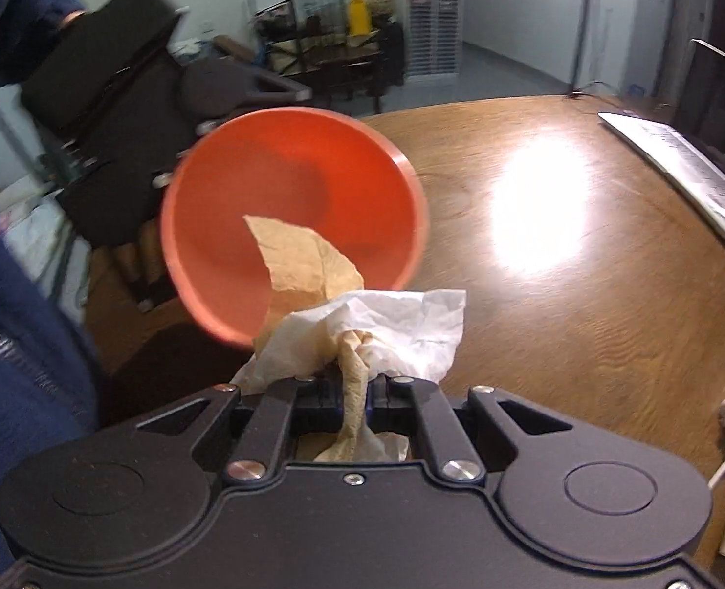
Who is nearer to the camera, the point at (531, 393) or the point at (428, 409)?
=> the point at (428, 409)
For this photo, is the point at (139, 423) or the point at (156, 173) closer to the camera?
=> the point at (139, 423)
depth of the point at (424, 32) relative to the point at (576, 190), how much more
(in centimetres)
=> roughly 187.4 cm
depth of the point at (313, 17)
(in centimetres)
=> roughly 207.5 cm
